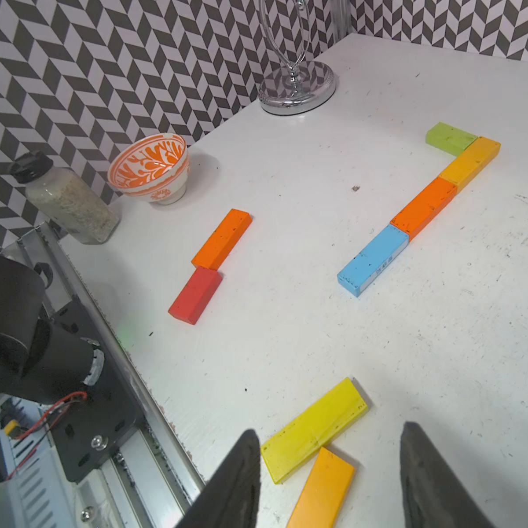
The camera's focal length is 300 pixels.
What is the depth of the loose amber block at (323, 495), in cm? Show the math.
Actual size ≈ 2.8 cm
Edges: (304, 487), (342, 504)
Size in the image = √((342 − 304)² + (504 − 487)²) = 42 px
Depth = focal length × actual size / size in the image = 300 × 2.8 / 42 = 20.0 cm
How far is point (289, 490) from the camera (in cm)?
22.4
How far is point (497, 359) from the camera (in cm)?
24.8
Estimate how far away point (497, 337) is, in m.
0.258
